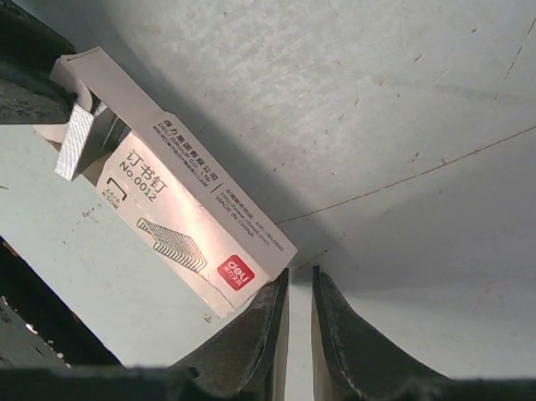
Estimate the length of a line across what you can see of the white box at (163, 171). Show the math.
Physical size ≈ 3.1 cm
Edge pixels: (118, 212), (197, 141)
Apparent size = √((197 - 118)² + (212 - 141)²) = 106 px
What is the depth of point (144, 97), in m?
0.126
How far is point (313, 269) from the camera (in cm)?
14.4
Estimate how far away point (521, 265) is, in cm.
12.4
